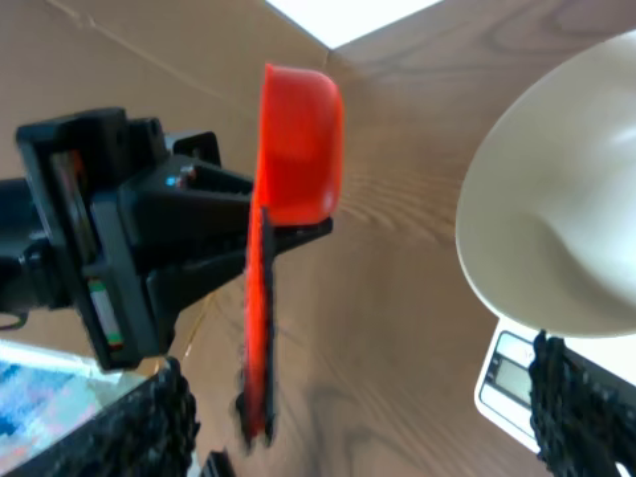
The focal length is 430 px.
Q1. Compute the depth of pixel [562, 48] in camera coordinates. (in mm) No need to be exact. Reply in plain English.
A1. 384 millimeters.

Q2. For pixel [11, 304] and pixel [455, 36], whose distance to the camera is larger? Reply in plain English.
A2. Pixel [455, 36], by depth.

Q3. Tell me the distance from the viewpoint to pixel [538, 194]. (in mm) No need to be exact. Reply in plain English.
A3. I'd estimate 282 millimeters.

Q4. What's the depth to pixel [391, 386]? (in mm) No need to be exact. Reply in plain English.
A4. 403 millimeters from the camera.

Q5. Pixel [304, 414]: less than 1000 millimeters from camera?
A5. yes

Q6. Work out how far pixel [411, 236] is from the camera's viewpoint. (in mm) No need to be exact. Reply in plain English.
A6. Estimated at 463 millimeters.

